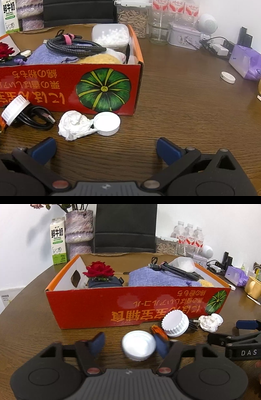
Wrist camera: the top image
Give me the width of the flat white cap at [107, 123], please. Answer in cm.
2.9 centimetres
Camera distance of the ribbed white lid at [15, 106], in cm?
15.5 centimetres
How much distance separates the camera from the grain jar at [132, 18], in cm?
44.4 centimetres
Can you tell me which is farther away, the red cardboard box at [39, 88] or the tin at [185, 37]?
The tin
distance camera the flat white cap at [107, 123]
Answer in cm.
16.9 centimetres
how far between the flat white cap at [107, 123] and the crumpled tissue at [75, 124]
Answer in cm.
3.6 centimetres
